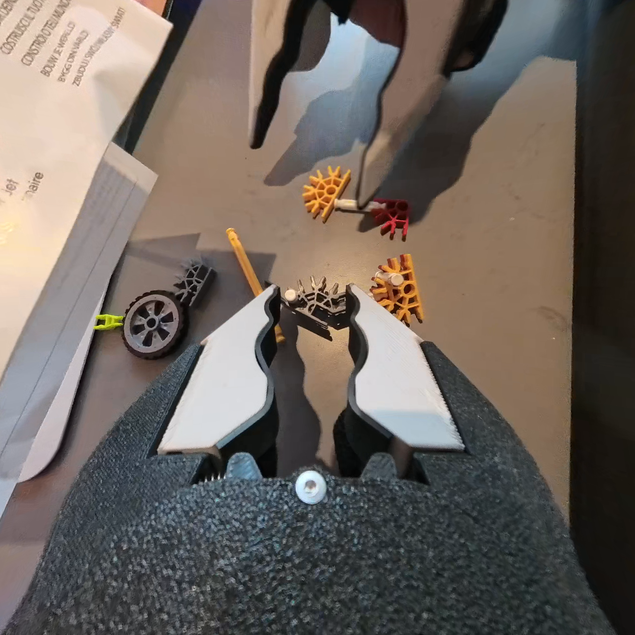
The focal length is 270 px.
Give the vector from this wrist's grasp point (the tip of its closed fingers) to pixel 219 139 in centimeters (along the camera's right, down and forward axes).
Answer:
(-7.5, -12.1, 5.3)

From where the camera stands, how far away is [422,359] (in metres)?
0.086

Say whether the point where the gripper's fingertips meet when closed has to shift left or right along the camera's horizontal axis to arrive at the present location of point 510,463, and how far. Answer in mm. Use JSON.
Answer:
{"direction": "right", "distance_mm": 42}

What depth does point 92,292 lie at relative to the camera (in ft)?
0.415

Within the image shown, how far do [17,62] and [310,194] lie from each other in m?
0.132

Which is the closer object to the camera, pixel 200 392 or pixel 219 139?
pixel 200 392

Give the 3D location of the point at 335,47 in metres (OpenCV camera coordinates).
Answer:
(0.014, -0.211, 0.208)

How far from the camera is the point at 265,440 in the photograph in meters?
0.072

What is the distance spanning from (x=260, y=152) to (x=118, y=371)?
182 mm

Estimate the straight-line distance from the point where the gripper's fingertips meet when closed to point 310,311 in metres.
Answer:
0.014

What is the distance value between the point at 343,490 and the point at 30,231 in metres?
0.091

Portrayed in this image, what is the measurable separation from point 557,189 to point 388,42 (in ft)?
0.443

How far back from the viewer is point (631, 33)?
6.00 inches

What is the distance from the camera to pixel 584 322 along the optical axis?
0.449 feet

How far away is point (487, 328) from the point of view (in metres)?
0.150

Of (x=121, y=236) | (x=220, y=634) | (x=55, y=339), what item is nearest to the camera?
(x=220, y=634)

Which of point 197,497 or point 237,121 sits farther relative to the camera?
point 237,121

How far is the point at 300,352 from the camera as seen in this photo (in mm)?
161

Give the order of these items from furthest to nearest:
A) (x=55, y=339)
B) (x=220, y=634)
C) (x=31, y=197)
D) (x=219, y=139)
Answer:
1. (x=219, y=139)
2. (x=55, y=339)
3. (x=31, y=197)
4. (x=220, y=634)

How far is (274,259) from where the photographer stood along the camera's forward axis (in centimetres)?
17.7

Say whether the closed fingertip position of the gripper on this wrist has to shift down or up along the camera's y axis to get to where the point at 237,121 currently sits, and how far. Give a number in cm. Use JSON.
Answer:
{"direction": "up", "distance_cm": 13.6}

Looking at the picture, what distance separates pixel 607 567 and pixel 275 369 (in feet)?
0.554

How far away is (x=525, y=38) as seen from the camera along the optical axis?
18.6cm

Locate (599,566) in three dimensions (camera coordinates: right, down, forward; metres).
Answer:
(0.117, 0.104, 0.111)

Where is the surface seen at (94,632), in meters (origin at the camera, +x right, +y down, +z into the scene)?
(-0.030, 0.043, 0.036)

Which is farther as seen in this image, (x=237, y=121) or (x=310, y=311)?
(x=237, y=121)

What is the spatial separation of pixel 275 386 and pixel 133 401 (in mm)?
94
